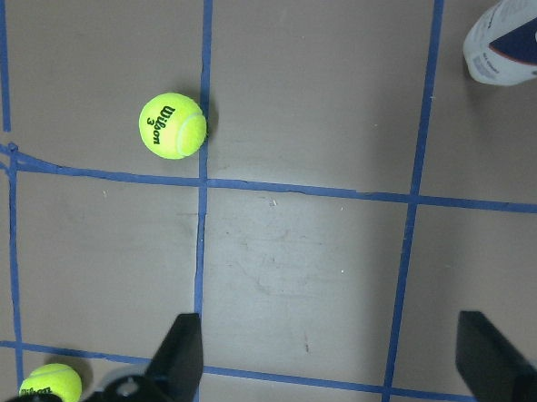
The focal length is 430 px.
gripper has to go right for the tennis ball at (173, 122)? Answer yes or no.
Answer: No
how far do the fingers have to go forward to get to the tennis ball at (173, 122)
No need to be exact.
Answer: 27cm
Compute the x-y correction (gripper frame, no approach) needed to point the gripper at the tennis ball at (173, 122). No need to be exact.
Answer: 14cm left and 8cm up
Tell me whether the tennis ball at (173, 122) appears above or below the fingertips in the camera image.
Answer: Above
